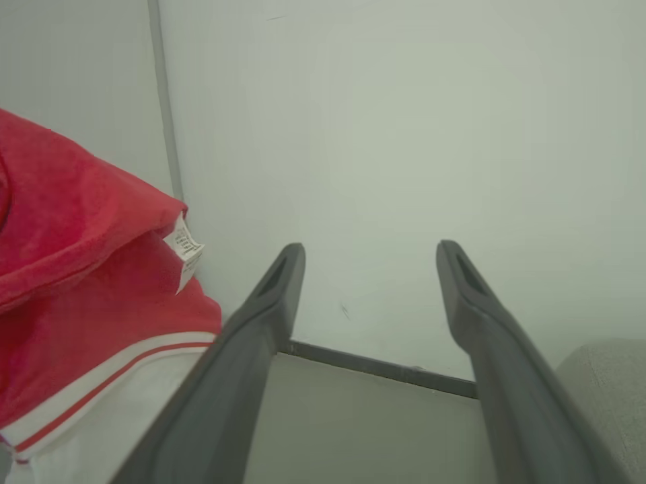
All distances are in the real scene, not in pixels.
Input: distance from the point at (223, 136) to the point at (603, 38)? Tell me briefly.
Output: Around 80.2 cm.
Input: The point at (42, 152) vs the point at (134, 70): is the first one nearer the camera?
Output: yes
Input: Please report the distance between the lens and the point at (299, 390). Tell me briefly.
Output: 84.7 cm or so.
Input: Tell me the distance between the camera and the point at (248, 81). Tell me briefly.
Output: Depth: 78.6 cm.
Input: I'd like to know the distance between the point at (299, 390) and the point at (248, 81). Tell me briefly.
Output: Roughly 76.3 cm in a straight line.
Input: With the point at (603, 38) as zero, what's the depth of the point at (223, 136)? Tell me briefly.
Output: 37.8 cm farther.
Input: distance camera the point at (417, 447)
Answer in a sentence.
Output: I'd estimate 67.1 cm.
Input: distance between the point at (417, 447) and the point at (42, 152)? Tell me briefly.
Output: Somewhere around 76.4 cm.
